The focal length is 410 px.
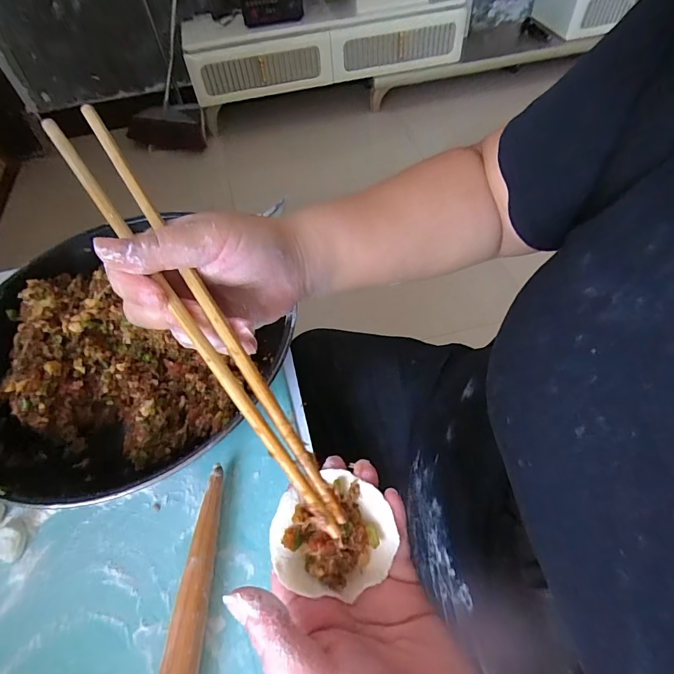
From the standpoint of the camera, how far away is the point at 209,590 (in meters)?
0.306

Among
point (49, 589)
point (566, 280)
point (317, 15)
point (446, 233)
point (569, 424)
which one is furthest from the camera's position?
point (317, 15)

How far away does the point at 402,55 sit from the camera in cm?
171.6

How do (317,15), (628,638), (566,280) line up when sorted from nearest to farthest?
(628,638) → (566,280) → (317,15)

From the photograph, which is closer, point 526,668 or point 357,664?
point 357,664

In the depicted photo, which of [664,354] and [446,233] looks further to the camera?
[446,233]

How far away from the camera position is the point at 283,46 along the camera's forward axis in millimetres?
1645

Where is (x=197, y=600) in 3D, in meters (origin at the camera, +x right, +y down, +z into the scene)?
(-0.102, 0.192, 0.299)

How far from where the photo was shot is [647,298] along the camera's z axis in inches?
6.43

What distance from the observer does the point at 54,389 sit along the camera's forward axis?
377 millimetres

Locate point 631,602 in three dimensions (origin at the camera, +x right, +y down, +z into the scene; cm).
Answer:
(10.2, 9.2, 14.2)

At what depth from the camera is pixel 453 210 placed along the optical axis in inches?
11.79

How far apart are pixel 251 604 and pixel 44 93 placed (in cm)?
246.4

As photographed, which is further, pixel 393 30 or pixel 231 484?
pixel 393 30

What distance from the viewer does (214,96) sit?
1.815 m

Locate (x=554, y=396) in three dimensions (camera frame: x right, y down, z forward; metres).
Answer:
(0.097, 0.026, 0.183)

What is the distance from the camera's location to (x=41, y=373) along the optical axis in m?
0.374

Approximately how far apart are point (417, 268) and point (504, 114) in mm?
2028

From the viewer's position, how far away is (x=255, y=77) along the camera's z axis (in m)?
1.727

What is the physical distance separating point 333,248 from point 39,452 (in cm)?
32.1

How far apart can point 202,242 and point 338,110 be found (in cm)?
192.6

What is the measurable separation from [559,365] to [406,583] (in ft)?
0.422

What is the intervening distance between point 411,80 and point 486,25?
63.7cm
